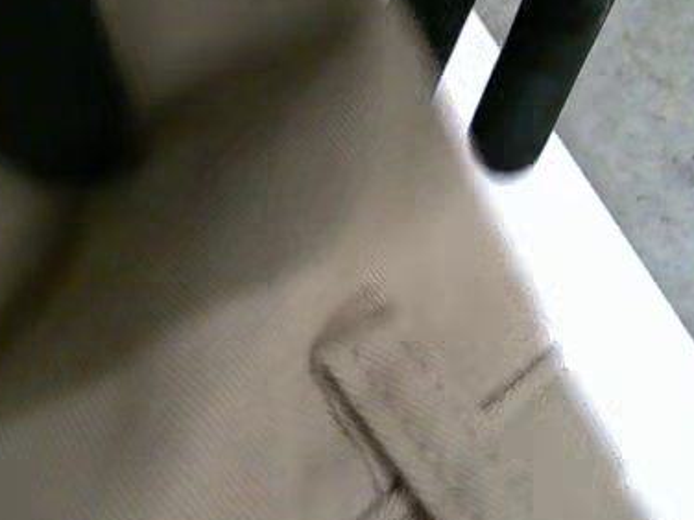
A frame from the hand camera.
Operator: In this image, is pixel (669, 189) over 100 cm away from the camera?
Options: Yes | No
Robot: No
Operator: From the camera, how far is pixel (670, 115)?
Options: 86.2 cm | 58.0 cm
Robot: 58.0 cm
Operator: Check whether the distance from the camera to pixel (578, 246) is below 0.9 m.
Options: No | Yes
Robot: Yes
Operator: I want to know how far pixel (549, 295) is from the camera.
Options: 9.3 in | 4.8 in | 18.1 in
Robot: 18.1 in
